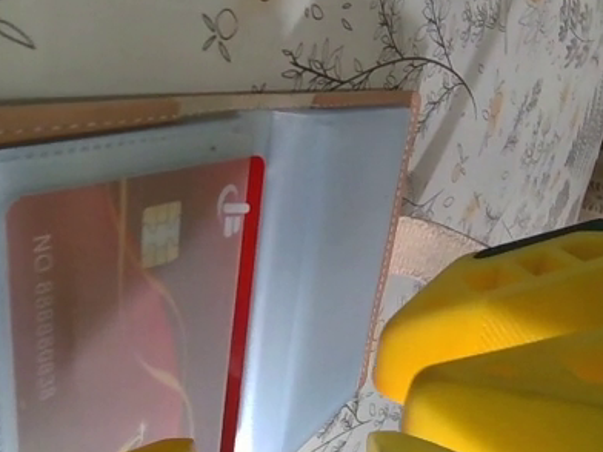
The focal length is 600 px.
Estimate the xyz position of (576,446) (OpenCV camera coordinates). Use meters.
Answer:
(0.038, 0.031, 0.084)

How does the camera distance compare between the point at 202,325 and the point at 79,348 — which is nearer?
the point at 79,348

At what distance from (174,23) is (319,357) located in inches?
3.85

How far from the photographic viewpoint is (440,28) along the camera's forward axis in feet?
0.64

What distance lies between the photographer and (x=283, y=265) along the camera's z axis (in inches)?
5.36

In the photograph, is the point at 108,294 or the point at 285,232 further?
the point at 285,232

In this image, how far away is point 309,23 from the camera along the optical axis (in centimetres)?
13.6

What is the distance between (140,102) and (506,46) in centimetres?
20.2

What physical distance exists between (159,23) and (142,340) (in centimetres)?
5.5

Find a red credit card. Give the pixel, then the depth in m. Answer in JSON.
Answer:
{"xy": [126, 322], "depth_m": 0.100}

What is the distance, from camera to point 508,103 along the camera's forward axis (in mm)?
285

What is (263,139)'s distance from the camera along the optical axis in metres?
0.12

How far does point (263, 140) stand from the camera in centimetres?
12.0

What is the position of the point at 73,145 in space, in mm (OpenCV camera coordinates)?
(-33, -12, 85)

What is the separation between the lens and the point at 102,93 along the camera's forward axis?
0.311 ft

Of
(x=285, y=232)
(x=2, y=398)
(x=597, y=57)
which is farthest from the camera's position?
(x=597, y=57)

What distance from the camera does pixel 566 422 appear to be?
0.278 feet

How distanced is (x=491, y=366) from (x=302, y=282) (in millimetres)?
57
